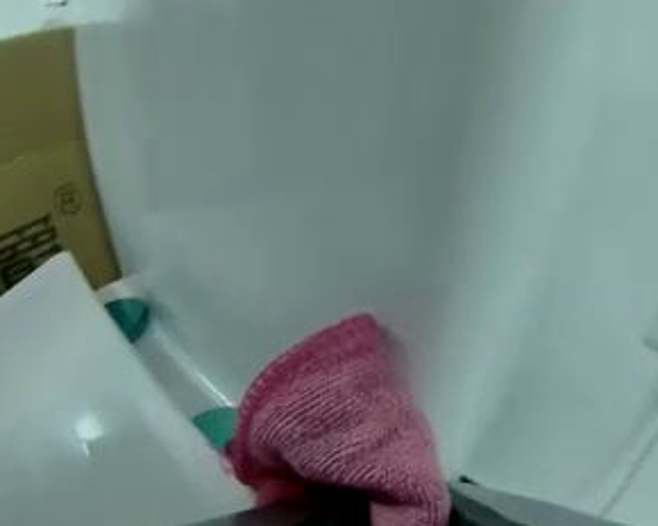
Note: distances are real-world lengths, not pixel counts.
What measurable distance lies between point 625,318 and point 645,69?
182 mm

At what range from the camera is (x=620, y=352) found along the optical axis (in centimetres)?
20.7

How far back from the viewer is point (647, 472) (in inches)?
7.74

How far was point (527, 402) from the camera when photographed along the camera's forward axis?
282 millimetres

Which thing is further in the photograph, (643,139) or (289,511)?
(643,139)

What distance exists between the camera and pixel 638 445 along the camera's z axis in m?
0.203

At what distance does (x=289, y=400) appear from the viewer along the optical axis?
100 mm

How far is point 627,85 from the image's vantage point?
0.159 meters

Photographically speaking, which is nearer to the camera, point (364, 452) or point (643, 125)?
point (364, 452)

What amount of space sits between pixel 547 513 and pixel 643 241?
21.8cm

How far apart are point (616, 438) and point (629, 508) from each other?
0.103 m

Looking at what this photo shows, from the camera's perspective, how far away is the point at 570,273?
0.738ft

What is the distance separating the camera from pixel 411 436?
8.6 centimetres

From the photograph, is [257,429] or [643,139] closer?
[257,429]

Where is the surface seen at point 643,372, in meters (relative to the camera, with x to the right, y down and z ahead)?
(0.252, 0.084, 0.194)

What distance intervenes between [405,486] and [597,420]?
28.9 cm

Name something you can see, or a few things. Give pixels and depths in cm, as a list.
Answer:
- pink cloth [352, 418]: 9.2 cm

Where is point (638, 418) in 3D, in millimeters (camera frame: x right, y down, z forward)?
(267, 132, 201)
